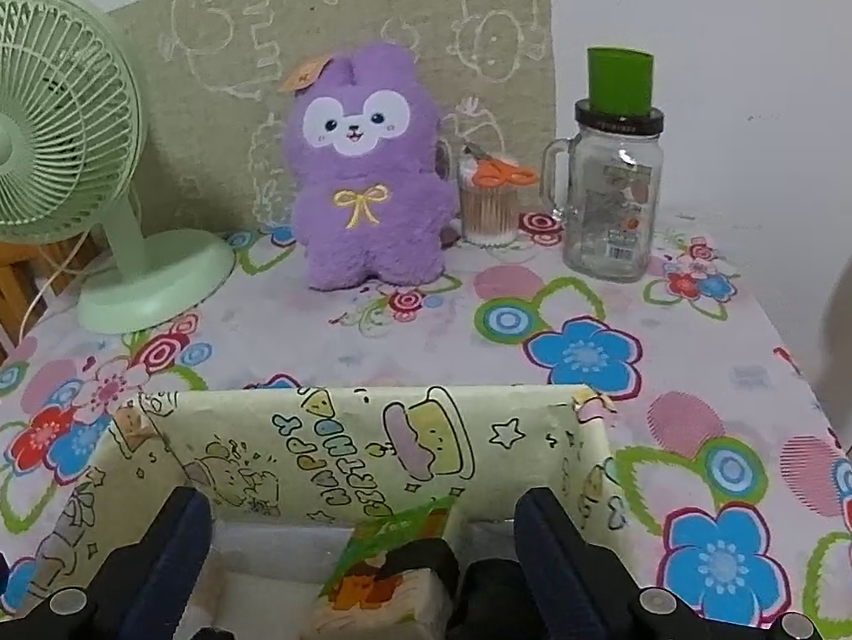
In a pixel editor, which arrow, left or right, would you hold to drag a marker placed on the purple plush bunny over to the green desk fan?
left
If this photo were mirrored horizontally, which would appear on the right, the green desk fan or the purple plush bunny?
the green desk fan
